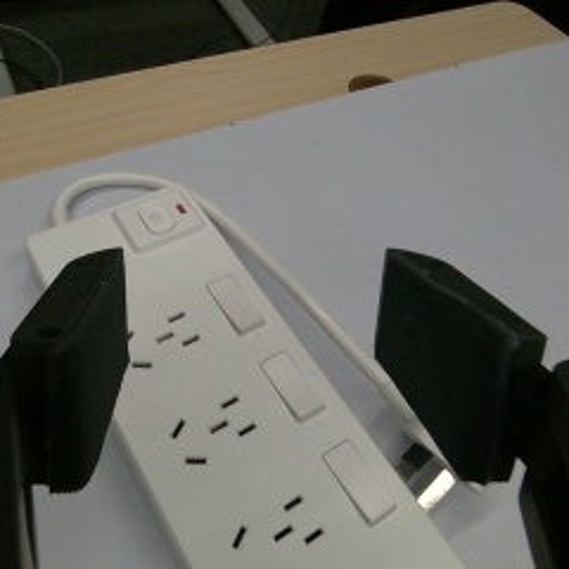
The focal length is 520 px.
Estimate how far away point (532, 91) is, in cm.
39.7
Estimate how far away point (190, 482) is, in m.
0.188
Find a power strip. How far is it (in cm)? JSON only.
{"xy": [278, 491], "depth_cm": 18.9}
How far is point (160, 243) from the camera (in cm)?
24.5
